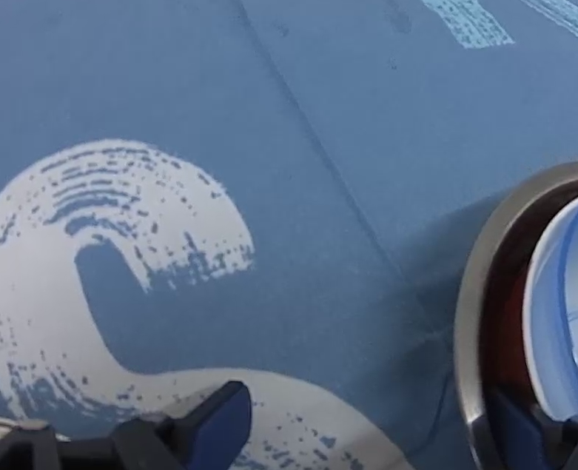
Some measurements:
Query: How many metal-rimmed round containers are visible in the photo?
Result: There is one metal-rimmed round container visible.
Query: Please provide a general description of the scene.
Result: A blue surface with large white brush-stroke markings fills most of the view, with lighter blue markings at the upper right. At the right edge, a round container with a metallic rim holds a white and blue object, and both are only partly in view. Dark gripper parts appear along the bottom edge.
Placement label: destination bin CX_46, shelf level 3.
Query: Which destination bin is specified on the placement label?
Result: The specified destination bin is CX_46.
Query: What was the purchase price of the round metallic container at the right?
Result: The purchase price of the container cannot be determined from the photo.
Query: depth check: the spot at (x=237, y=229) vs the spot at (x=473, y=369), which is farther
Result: The spot at (x=237, y=229)
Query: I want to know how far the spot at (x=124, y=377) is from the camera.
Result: 16.8cm
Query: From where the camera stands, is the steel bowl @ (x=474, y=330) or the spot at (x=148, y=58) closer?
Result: The steel bowl @ (x=474, y=330)
